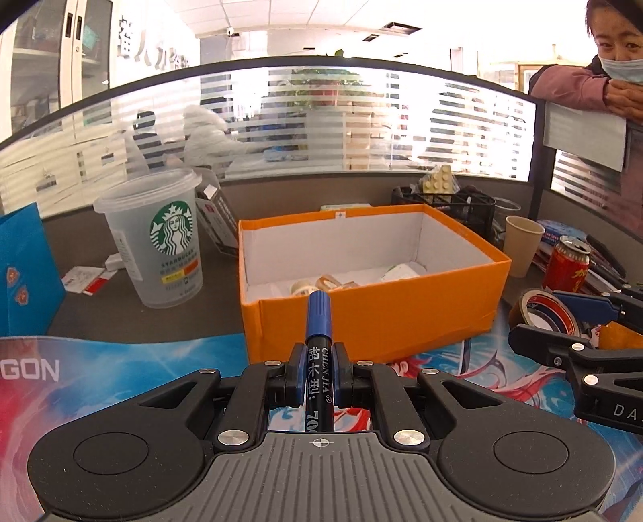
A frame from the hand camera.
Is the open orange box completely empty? No, it has items inside.
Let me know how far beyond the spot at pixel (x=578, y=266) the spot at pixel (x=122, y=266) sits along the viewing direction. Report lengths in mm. 197
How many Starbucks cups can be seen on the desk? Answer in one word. One
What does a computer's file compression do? It reduces the size of files so they take up less storage space.
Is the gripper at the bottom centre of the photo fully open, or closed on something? Closed on a marker
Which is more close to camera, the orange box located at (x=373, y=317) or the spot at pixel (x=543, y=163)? orange box located at (x=373, y=317)
